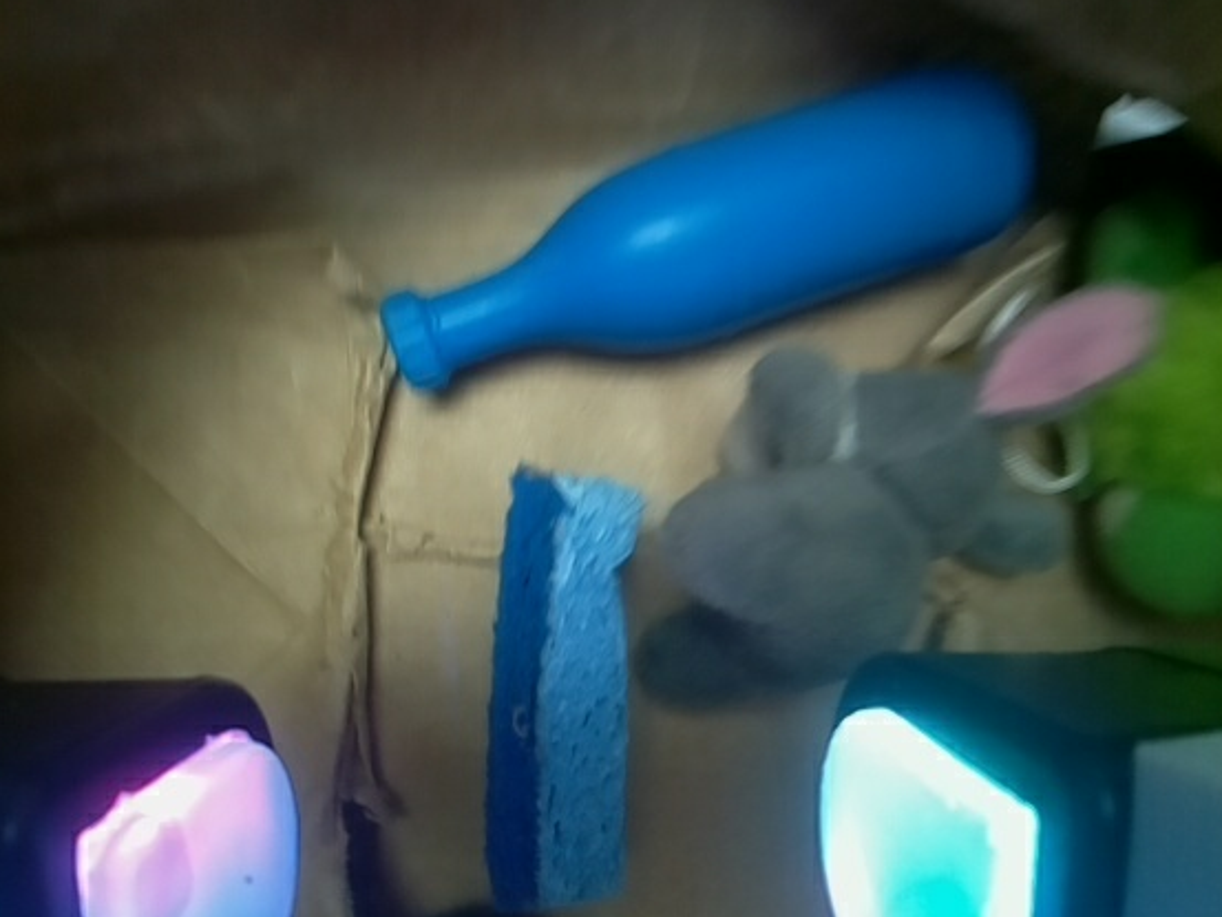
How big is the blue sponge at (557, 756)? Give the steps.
Real size ≈ 6.5 cm
Endpoints: (550, 907), (572, 479)
Size in pixels = √((572 − 550)² + (907 − 479)²) = 429 px
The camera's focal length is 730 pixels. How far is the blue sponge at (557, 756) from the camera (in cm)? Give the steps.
Distance = focal length × real size ÷ size in pixels = 730 × 6.5 ÷ 429 = 11.1 cm
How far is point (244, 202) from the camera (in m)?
0.14
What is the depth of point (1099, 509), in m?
0.13
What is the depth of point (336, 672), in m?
0.13
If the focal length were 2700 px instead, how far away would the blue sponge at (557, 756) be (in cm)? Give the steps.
Distance = focal length × real size ÷ size in pixels = 2700 × 6.5 ÷ 429 = 40.9 cm
